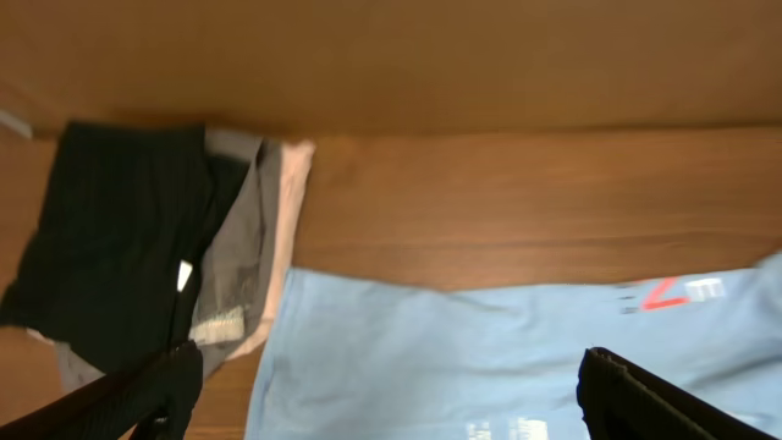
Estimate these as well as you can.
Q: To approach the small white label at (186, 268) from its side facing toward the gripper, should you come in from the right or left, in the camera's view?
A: Right
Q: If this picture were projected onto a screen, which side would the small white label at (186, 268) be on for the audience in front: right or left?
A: Left
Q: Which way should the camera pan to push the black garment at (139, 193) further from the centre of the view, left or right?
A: Right
